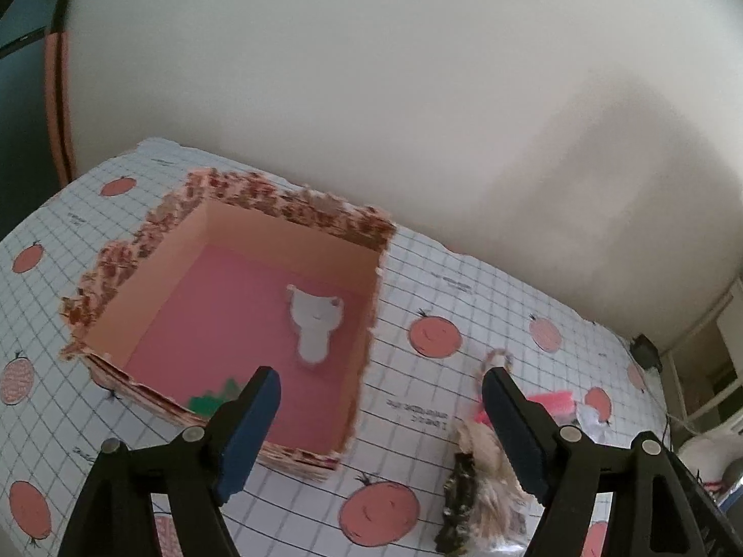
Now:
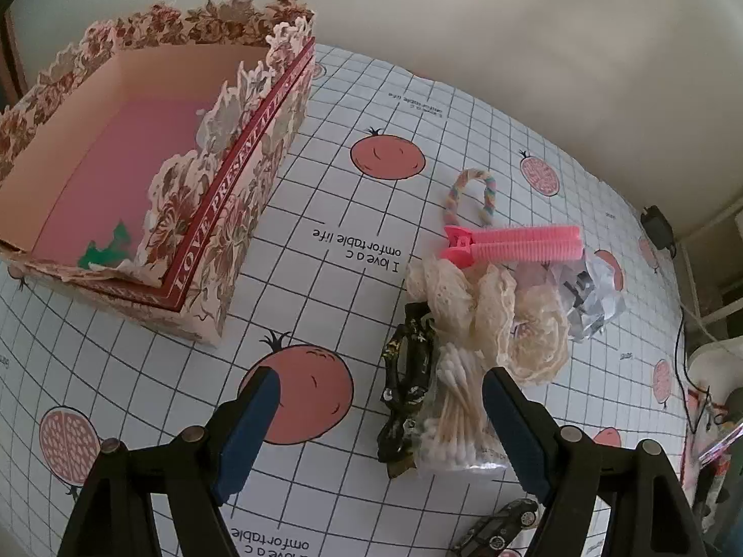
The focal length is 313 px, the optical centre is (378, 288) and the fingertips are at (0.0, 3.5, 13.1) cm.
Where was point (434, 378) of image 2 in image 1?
[476, 499]
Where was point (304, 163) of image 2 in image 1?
[375, 344]
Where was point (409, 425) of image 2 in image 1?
[461, 529]
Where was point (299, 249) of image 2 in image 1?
[378, 415]
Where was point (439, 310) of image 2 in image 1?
[480, 458]
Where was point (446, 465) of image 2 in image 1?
[488, 549]
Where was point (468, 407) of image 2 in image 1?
[497, 514]
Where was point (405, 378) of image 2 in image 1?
[456, 500]
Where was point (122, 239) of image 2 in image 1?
[232, 392]
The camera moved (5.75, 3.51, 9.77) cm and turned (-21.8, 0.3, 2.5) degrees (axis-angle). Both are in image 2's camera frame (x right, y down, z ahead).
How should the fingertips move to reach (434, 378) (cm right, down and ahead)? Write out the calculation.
Match in image 1: (476, 499)
Lens distortion: too large to triangulate
Depth by eye ≈ 16.6 cm
Right of the camera ≈ 3.1 cm
Down from the camera ≈ 5.0 cm
Offset = (right, down, depth) − fingertips = (3.1, 5.0, 16.6) − (0.0, 3.5, 13.1) = (3.1, 1.5, 3.5) cm
Between the fingers? no
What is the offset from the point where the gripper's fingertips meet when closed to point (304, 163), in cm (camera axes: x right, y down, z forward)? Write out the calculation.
Match in image 1: (375, 344)
Lens distortion: too large to triangulate
Depth by eye ≈ 24.3 cm
Right of the camera ≈ -6.3 cm
Down from the camera ≈ -10.5 cm
Offset = (right, down, depth) − fingertips = (-6.3, -10.5, 24.3) − (0.0, 3.5, 13.1) = (-6.3, -14.0, 11.2) cm
Between the fingers? no
